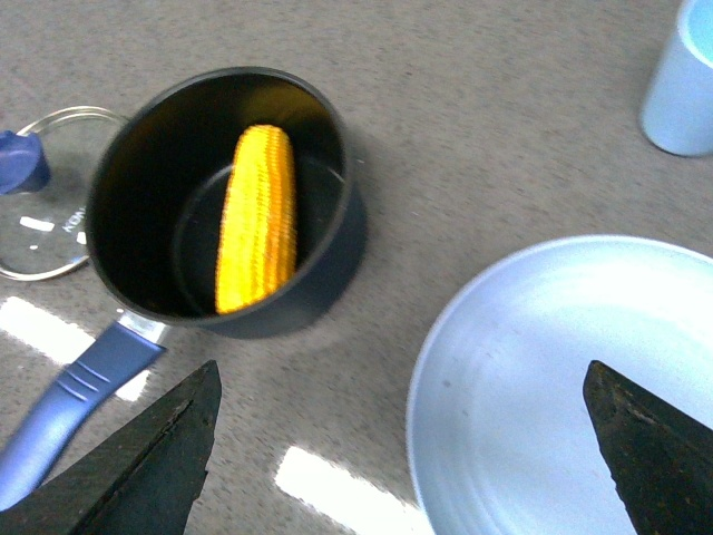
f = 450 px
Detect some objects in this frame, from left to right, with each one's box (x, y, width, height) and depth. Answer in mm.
- black pot: [0, 68, 365, 442]; 330 mm
- glass pot lid: [0, 106, 127, 175]; 408 mm
- yellow toy corn: [215, 125, 81, 189]; 286 mm
- light blue plate: [408, 236, 305, 299]; 257 mm
- light blue cup: [641, 0, 72, 156]; 272 mm

